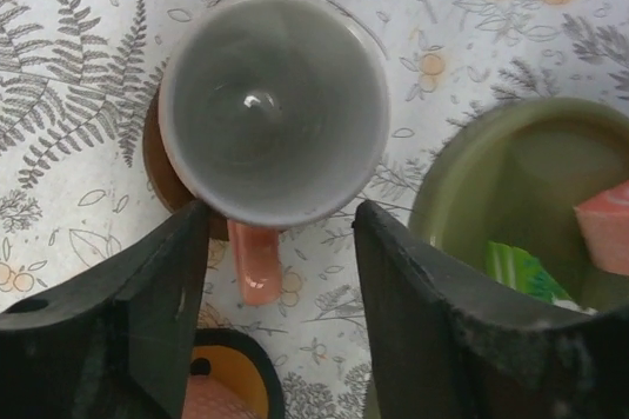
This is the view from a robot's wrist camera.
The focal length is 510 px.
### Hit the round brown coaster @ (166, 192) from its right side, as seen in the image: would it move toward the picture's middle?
no

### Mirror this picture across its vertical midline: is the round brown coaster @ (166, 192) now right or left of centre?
right

